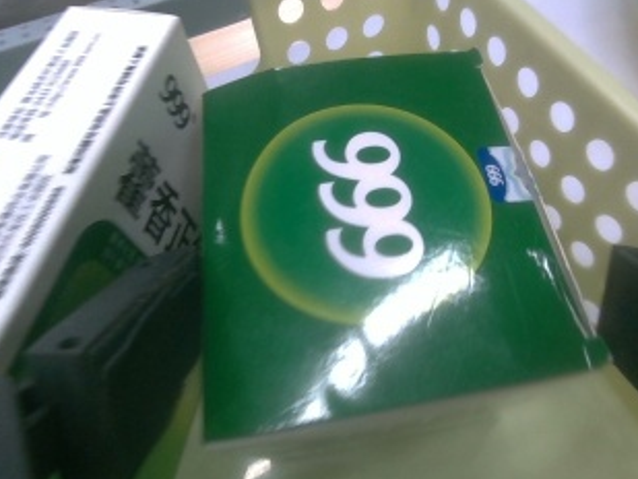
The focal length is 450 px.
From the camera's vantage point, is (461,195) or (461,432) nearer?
(461,195)

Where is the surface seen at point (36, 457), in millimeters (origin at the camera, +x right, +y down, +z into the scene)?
(-32, 24, 53)

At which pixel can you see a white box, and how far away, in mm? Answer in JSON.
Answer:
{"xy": [44, 166], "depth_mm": 89}

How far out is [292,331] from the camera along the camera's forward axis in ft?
0.252

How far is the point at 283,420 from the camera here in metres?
0.071

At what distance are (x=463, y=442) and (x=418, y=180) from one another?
0.094 m

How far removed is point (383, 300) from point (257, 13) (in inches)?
4.16

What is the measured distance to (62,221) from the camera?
3.30 inches

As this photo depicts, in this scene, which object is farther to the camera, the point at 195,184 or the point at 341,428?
the point at 195,184

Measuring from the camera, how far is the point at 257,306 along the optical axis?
0.080m

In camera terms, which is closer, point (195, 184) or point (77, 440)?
point (77, 440)

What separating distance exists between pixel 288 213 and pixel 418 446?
0.099 metres

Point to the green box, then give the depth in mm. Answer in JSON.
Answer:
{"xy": [374, 246], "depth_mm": 92}

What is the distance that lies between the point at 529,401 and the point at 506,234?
8.8cm

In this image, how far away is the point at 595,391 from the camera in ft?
0.473

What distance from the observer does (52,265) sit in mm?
82

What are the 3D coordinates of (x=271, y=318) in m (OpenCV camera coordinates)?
(-0.008, 0.014, 0.078)

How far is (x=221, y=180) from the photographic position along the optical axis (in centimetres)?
9.2

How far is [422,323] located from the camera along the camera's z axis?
8.5 cm
